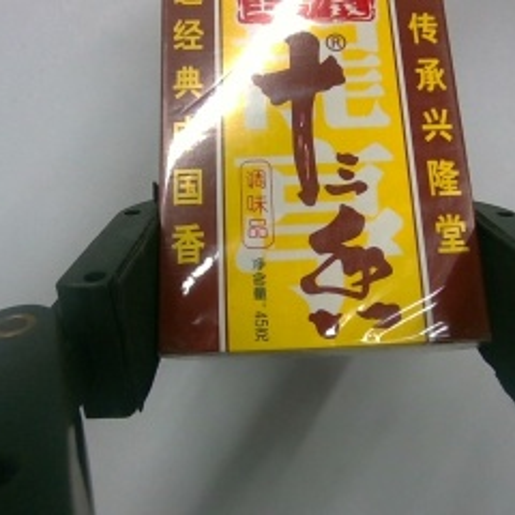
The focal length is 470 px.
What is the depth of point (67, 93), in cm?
15.0
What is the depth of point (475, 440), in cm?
13.1
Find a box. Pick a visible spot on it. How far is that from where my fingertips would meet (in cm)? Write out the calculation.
Where the fingertips would meet: at (303, 237), depth ≈ 10.8 cm
Box: at (318, 254), depth ≈ 7.8 cm
Forward = object depth - fingertip depth = 7.8 - 10.8 = -3.0 cm
Right of the fingertips ≈ 0.1 cm
Down from the fingertips ≈ 0.4 cm
Straight-line distance = √(forward² + right² + down²) = √((-3.0)² + 0.1² + 0.4²) = 3.0 cm
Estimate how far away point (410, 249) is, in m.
0.079
